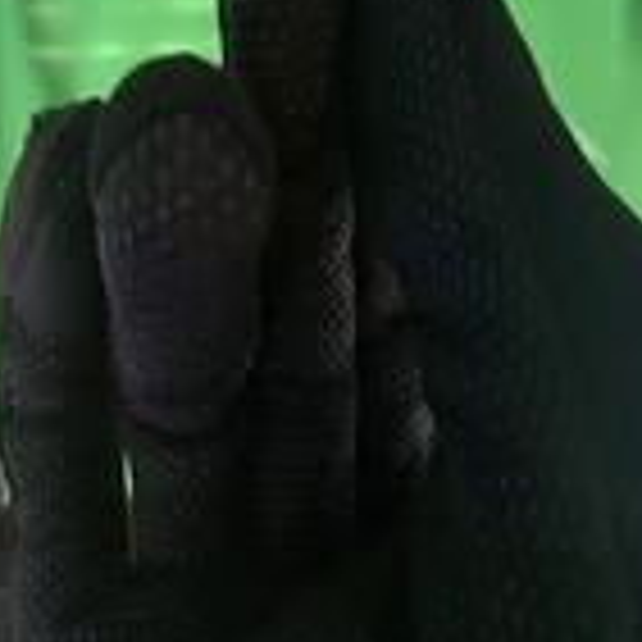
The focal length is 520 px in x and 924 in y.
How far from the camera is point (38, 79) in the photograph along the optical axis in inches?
41.32

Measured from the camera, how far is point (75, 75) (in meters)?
1.068

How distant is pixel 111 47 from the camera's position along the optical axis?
107.2 centimetres

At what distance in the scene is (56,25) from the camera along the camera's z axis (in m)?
1.033

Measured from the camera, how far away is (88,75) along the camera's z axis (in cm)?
107.5
